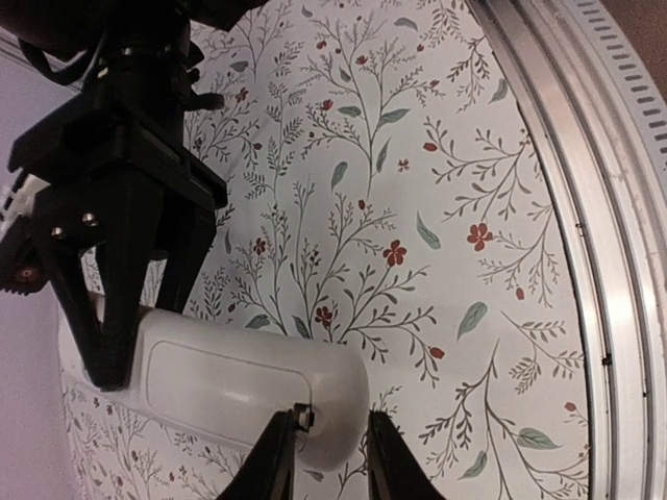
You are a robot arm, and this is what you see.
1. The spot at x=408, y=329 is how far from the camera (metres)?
Estimated at 0.244m.
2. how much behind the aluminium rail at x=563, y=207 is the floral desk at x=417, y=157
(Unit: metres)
by 0.055m
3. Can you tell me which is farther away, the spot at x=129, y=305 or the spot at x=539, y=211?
The spot at x=539, y=211, it's more distant.
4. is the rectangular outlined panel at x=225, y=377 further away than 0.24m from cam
nope
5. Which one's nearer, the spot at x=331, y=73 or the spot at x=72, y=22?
Closer: the spot at x=72, y=22
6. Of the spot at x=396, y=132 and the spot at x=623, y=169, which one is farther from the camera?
The spot at x=396, y=132 is farther.
